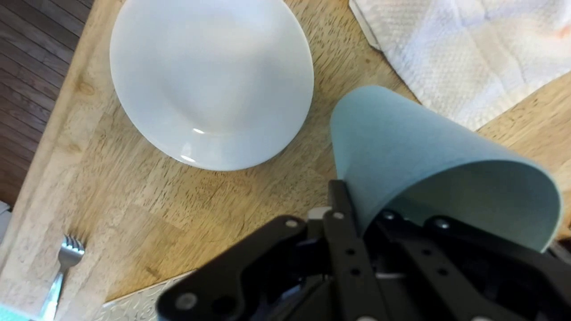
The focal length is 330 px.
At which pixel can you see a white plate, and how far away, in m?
[214, 84], 0.298 m

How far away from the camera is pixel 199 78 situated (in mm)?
296

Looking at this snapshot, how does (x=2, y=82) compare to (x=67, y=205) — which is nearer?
(x=67, y=205)

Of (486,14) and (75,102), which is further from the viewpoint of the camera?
(75,102)

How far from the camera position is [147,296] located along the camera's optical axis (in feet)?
1.335

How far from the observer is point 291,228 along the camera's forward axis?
118mm

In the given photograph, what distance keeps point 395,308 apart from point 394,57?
235mm

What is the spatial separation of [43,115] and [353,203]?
163.7cm

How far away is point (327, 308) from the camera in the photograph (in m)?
0.084

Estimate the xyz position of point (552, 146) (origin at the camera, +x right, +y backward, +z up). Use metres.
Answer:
(0.250, -0.310, 0.015)

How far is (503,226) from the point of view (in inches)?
5.94

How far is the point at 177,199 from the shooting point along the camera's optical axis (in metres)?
0.361

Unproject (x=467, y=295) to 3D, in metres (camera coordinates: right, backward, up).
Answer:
(0.042, -0.077, -0.031)

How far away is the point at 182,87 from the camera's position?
0.984ft

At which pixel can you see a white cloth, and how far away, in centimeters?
(473, 58), 27.4 centimeters

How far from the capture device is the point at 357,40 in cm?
27.4

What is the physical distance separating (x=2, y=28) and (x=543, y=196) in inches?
65.34

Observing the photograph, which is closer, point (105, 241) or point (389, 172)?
point (389, 172)

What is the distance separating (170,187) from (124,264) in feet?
0.458
